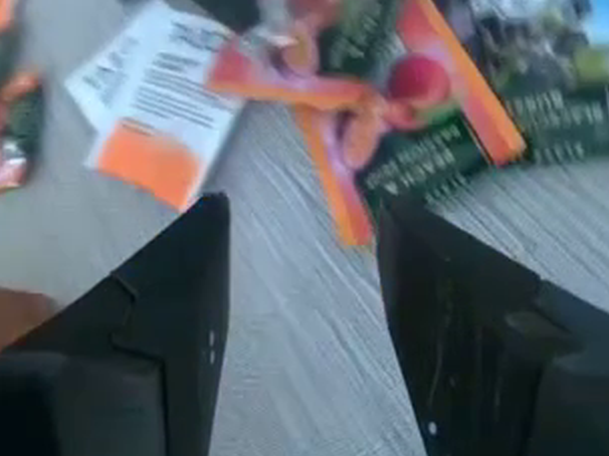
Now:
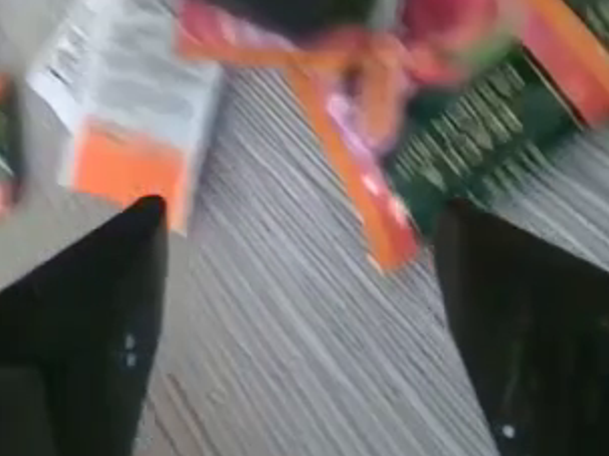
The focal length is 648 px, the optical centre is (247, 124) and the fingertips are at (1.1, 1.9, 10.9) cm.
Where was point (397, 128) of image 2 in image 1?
[370, 155]
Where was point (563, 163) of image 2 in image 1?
[474, 189]
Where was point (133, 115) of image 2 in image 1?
[164, 121]
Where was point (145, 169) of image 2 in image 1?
[169, 163]
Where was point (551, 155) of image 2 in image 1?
[468, 183]
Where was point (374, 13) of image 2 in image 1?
[370, 78]
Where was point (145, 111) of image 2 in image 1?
[175, 120]
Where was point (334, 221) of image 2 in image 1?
[311, 216]
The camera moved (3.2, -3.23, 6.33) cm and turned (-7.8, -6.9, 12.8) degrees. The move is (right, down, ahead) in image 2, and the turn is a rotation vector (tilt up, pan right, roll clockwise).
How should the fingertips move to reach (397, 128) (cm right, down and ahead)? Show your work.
Same point in image 1: (370, 155)
Lens distortion: small
Without the rotation = (370, 155) rotated by (7.8, 6.9, -12.8) degrees = (448, 29)
Shift in y = 29 - 128 = -99 px
Pixels from centre = 29 - 124 = -95 px
Depth = (focal length × move down - pixels from centre × move ahead) / shift = (648 × (-3.23) - (-95) × 6.33) / (-99) = (-2093.04 - (-601.35)) / (-99) = -1491.69 / (-99) = 15.1 cm
Right of the camera = (x - centre x) × depth / focal length = (397 - 247) × 15.1 / 648 = 3.5 cm
Down from the camera = (y - centre y) × depth / focal length = (128 - 124) × 15.1 / 648 = 0.1 cm
Offset = (right, down, depth) - fingertips = (3.5, 0.1, 15.1) - (1.1, 1.9, 10.9) = (2.4, -1.8, 4.2) cm
Would the fingertips close on that exact spot? no
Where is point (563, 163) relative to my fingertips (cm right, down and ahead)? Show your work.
Same point in image 1: (474, 189)
Lens distortion: small
Without the rotation = (474, 189) rotated by (7.8, 6.9, -12.8) degrees = (565, 39)
Shift in y = 39 - 163 = -124 px
Pixels from centre = 39 - 124 = -85 px
Depth = (focal length × move down - pixels from centre × move ahead) / shift = (648 × (-3.23) - (-85) × 6.33) / (-124) = (-2093.04 - (-538.05)) / (-124) = -1554.99 / (-124) = 12.5 cm
Right of the camera = (x - centre x) × depth / focal length = (563 - 247) × 12.5 / 648 = 6.1 cm
Down from the camera = (y - centre y) × depth / focal length = (163 - 124) × 12.5 / 648 = 0.8 cm
Offset = (right, down, depth) - fingertips = (6.1, 0.8, 12.5) - (1.1, 1.9, 10.9) = (5.0, -1.1, 1.6) cm
Would the fingertips close on that exact spot? no
